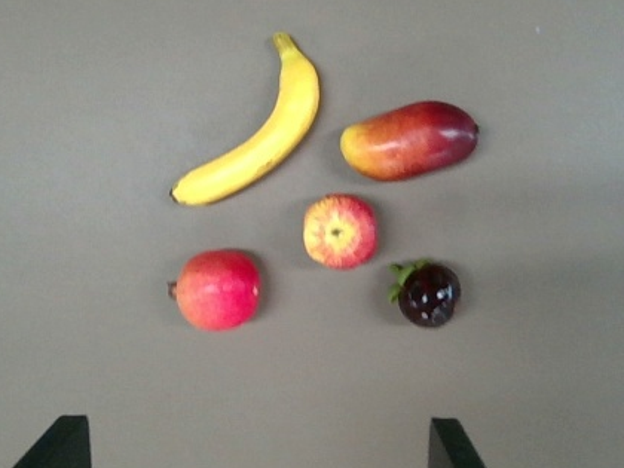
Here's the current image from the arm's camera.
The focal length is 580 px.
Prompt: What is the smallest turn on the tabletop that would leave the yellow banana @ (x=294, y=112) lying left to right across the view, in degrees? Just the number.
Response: 56

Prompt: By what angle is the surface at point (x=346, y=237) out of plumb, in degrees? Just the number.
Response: 87

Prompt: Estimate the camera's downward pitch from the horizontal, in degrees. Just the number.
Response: 83

